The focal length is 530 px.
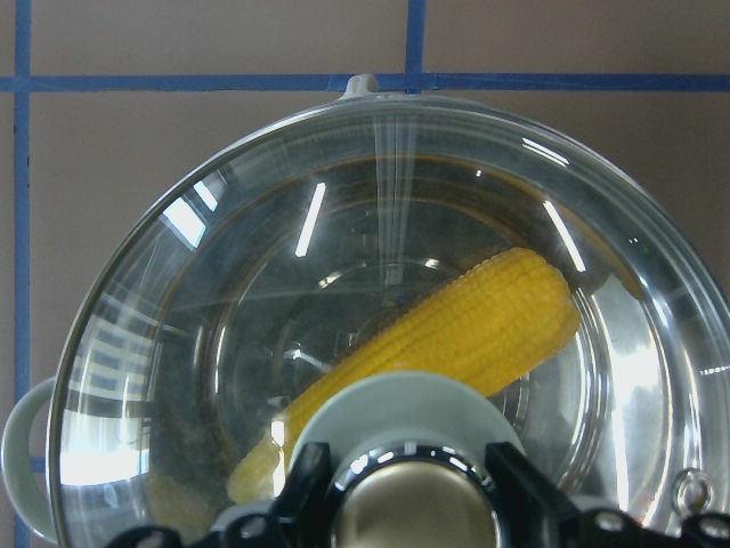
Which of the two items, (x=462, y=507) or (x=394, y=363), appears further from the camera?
(x=394, y=363)

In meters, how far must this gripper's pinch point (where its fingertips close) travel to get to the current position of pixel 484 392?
0.07

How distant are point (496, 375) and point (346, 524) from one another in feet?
0.39

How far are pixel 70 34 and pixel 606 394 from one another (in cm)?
35.9

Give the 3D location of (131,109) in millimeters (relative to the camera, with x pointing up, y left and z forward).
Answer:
(98, 146, 320)

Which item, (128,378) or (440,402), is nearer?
(440,402)

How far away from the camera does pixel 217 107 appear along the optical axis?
0.32m

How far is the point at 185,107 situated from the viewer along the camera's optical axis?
0.32 metres

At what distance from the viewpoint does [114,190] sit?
12.67 inches

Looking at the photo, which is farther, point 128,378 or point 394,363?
point 394,363

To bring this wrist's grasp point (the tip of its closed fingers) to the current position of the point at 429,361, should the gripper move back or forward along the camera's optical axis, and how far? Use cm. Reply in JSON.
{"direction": "forward", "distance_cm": 6.7}

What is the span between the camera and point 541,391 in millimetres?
252

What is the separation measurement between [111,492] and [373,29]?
27.1 centimetres

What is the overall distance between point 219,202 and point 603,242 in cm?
15.0

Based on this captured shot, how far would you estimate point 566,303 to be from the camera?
8.68 inches

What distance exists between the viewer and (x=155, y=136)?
319 mm

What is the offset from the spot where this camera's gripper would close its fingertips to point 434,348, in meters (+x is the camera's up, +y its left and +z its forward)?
(0.026, -0.016, 0.068)

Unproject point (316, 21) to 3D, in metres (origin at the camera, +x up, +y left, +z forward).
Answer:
(0.148, 0.033, 0.312)

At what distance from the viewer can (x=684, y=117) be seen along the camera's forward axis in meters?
0.30

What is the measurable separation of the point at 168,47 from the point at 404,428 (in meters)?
0.28

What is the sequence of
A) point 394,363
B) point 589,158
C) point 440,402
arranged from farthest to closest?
1. point 394,363
2. point 589,158
3. point 440,402

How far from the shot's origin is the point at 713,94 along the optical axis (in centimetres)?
30.2

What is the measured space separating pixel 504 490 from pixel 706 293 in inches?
4.30

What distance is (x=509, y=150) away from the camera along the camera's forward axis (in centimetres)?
19.5

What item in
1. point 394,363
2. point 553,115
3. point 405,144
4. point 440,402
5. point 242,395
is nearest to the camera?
point 440,402

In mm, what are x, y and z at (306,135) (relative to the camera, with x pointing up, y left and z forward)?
(51, 25, 200)

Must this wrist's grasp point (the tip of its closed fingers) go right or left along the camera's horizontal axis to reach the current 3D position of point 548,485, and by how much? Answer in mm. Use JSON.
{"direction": "right", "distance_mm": 29}
